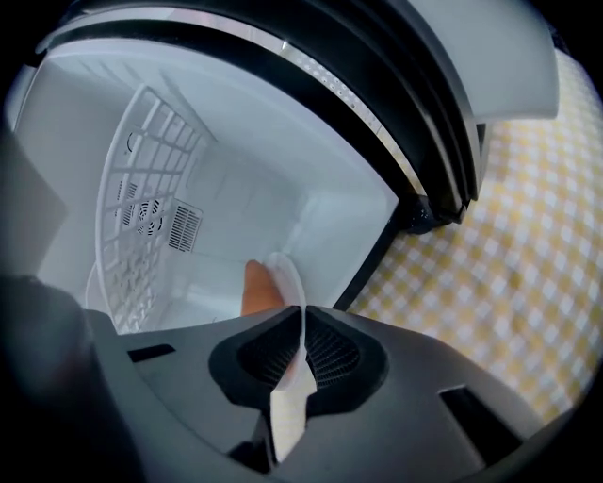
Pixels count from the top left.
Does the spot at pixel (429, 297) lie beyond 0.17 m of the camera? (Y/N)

N.

